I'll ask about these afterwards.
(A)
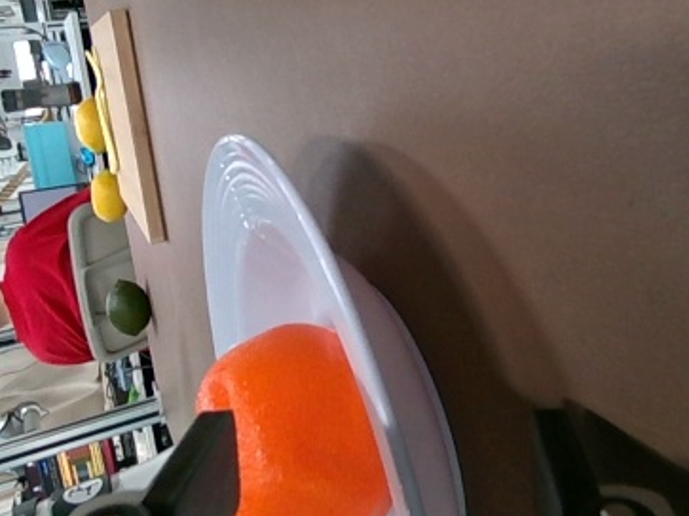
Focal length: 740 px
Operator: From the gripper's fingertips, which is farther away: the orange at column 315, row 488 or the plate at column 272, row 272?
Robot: the plate
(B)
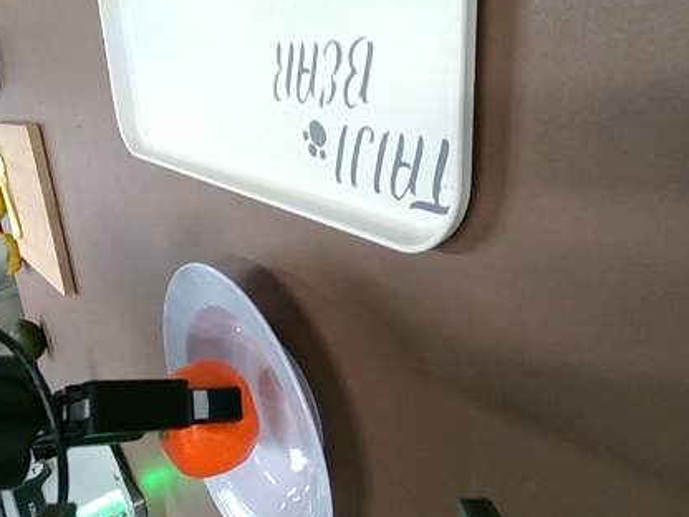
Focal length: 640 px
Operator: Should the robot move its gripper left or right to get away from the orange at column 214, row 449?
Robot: right
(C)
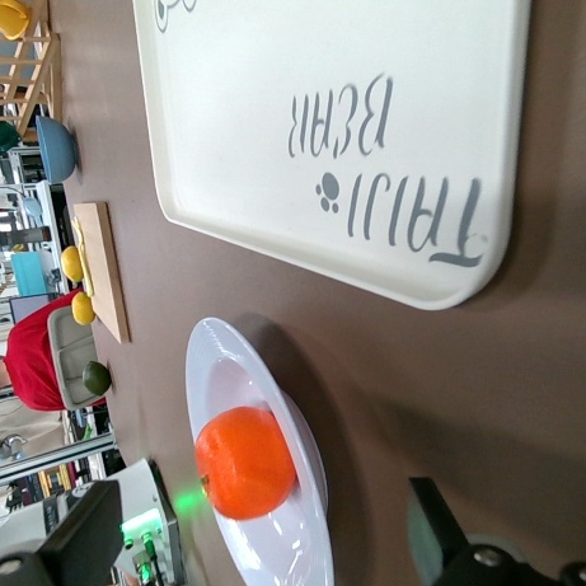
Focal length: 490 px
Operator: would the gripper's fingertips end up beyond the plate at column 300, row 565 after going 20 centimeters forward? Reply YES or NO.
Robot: YES
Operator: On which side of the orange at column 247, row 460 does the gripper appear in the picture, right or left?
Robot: right
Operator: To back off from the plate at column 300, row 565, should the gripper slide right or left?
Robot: left
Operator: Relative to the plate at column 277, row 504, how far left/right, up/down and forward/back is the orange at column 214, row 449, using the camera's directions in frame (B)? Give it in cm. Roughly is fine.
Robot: left 4 centimeters / up 4 centimeters / back 2 centimeters
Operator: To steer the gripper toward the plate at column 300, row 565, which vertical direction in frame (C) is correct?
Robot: down
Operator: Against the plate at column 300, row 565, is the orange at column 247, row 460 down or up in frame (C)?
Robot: up
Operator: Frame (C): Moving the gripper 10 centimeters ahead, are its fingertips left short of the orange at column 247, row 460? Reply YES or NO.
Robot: YES
